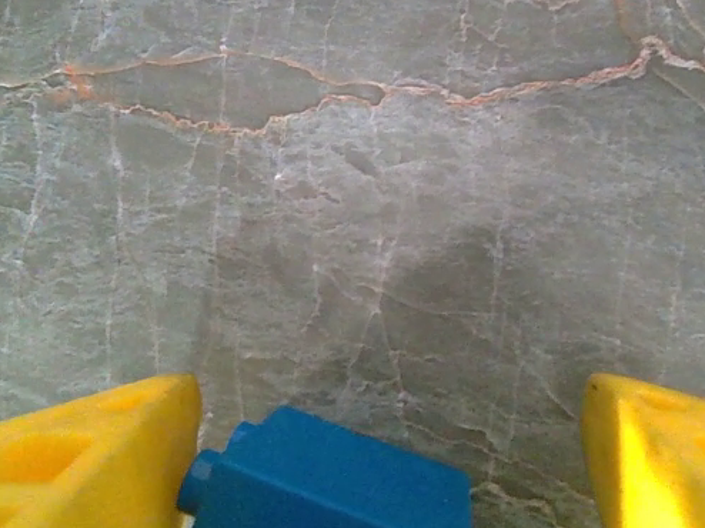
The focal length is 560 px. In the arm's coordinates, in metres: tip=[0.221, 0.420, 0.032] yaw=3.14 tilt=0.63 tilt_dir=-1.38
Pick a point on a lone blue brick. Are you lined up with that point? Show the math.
Lone blue brick: pixel (328, 481)
Spot straight below the gripper: (403, 386)
Offset right in the image ≈ -0.007 m
Offset up in the image ≈ -0.009 m
Image right, in the arm's axes = (cos(yaw), sin(yaw)) = (cos(3.14), sin(3.14)) = (-1.000, 0.002)
Image up, in the arm's axes = (-sin(yaw), cos(yaw)) = (-0.002, -1.000)
Move = offset right * image right + offset up * image up = -0.007 * (-1.000, 0.002) + (-0.009) * (-0.002, -1.000) = (0.007, 0.009) m
Goal = tip + move = (0.221, 0.420) + (0.007, 0.009) = (0.228, 0.429) m
Length of the move = sqrt(0.007^2 + 0.009^2) = 0.011 m
Lined up (within 0.02 m)? 0.011 < 0.02, so yes
